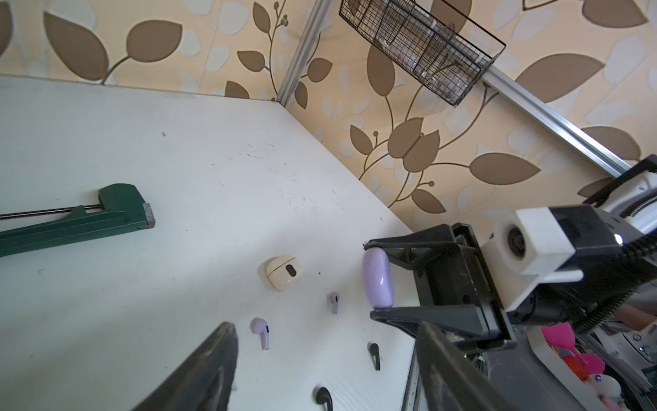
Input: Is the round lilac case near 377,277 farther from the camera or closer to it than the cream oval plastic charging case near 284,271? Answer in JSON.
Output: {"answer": "closer"}
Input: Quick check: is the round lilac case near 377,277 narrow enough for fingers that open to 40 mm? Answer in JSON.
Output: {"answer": true}
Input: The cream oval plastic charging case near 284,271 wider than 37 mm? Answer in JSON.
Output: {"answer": true}
